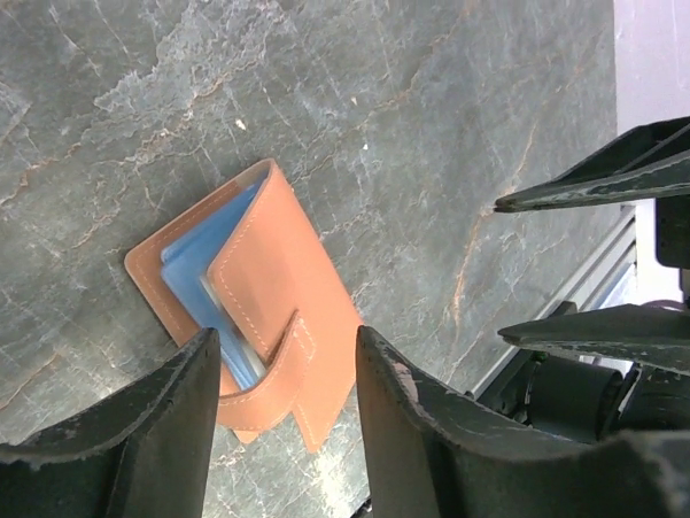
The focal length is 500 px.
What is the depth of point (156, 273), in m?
0.183
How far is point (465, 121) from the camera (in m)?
0.320
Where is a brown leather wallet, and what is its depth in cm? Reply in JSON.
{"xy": [283, 295], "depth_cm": 18.7}
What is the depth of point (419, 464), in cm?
7.4
